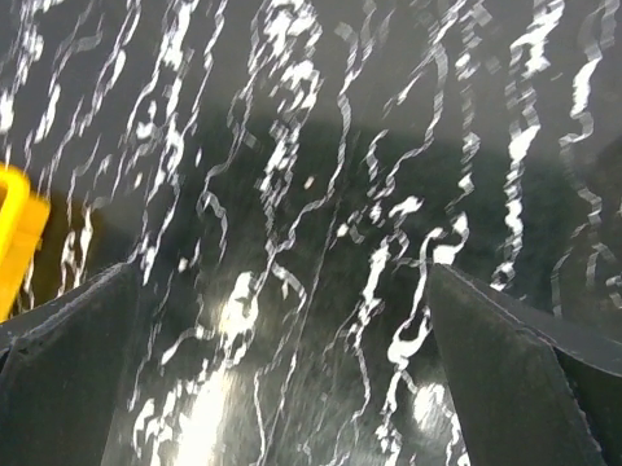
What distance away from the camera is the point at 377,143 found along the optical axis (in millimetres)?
417

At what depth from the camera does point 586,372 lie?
0.247 ft

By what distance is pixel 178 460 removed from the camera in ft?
1.287

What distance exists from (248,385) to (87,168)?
0.805 feet

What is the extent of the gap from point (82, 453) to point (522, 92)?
0.401m

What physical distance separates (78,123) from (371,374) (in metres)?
0.350

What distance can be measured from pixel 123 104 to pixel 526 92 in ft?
1.159

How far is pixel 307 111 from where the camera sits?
0.433 meters

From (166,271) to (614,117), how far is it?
374 millimetres

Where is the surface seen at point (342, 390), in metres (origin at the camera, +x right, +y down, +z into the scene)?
(0.023, 0.117, 0.383)

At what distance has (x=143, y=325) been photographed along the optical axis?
41.8 cm

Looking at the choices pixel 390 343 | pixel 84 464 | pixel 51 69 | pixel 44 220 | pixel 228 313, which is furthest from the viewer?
pixel 51 69

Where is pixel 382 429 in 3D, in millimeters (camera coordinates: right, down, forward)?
(51, 141, 373)

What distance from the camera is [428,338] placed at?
38.0cm

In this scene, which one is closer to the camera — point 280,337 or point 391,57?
point 280,337

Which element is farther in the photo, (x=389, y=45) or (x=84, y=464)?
(x=389, y=45)

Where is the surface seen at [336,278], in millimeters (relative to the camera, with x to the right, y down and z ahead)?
(19, 36, 400)

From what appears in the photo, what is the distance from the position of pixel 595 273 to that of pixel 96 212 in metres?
0.406

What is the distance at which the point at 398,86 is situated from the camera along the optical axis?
0.424m

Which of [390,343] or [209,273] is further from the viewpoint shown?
[209,273]

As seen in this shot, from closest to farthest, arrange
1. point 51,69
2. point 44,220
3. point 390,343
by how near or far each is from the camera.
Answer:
point 390,343, point 44,220, point 51,69

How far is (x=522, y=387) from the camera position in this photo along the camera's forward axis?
9.4 cm

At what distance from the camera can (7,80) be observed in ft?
1.623
